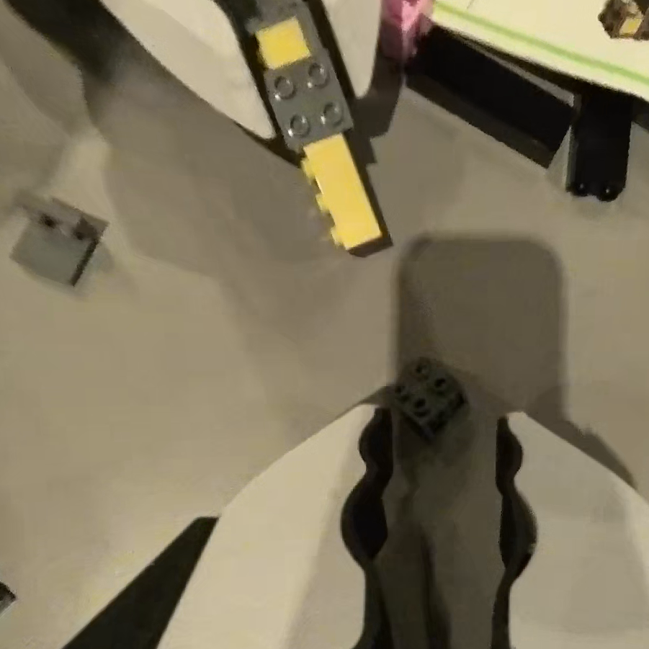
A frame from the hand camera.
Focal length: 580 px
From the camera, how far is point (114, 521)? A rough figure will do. 16 centimetres
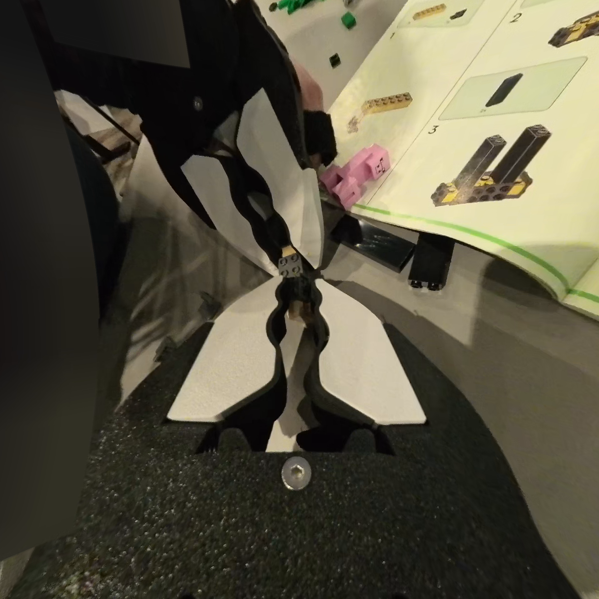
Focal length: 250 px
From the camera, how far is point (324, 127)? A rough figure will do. 14 centimetres
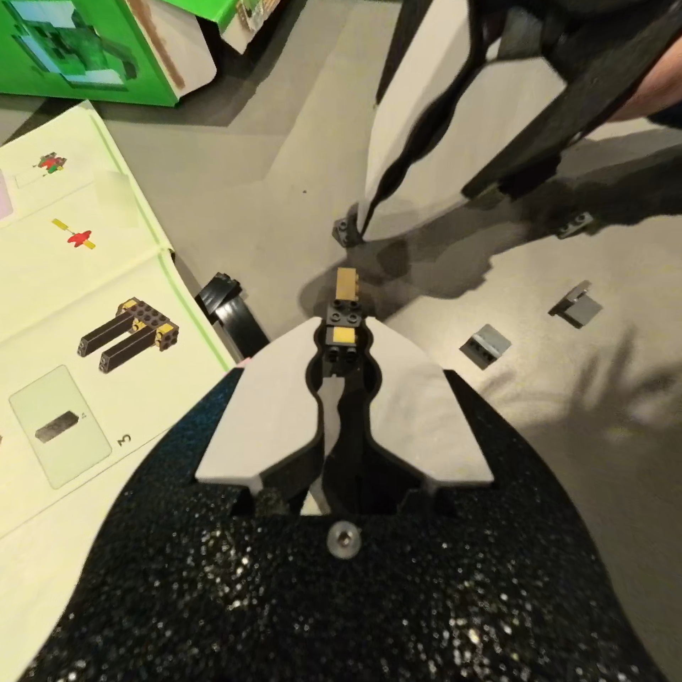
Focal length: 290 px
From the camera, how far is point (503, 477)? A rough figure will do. 6 centimetres
